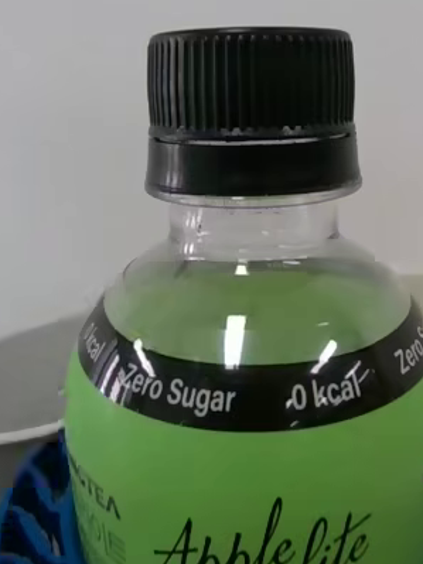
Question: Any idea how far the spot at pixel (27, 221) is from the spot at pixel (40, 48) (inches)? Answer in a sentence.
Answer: The vector from the spot at pixel (27, 221) to the spot at pixel (40, 48) has a length of 5.6 in.

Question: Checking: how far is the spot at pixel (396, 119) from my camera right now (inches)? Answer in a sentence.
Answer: Measured from the camera, the spot at pixel (396, 119) is 15.0 in away.

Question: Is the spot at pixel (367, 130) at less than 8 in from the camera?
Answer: no

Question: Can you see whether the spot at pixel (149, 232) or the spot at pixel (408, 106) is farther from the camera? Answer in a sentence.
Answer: Measured from the camera, the farther of the spot at pixel (149, 232) and the spot at pixel (408, 106) is the spot at pixel (149, 232).

